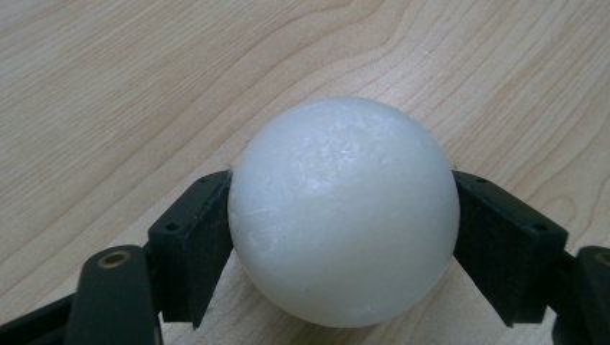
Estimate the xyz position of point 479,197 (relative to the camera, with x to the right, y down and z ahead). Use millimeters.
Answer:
(45, 6, 79)

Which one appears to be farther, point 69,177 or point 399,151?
point 69,177

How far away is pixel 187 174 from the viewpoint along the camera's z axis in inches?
4.82

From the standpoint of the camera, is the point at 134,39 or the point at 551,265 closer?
the point at 551,265

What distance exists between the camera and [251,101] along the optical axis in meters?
0.129

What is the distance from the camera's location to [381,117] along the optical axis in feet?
0.251

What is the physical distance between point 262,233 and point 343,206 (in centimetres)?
1.9

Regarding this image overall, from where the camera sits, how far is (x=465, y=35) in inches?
5.22

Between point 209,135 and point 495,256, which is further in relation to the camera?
point 209,135

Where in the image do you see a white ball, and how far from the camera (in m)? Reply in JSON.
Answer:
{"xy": [344, 212], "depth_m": 0.069}

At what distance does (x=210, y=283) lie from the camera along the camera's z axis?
7.8 cm

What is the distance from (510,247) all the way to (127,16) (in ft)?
0.554

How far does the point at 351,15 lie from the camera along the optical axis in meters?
0.136

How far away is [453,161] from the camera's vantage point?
121mm

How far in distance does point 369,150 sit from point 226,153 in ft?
0.227

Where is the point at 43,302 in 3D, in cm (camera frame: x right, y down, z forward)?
(-9.6, 4.8, 11.3)

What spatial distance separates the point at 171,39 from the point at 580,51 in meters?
0.174

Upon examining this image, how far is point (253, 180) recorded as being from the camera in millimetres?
75
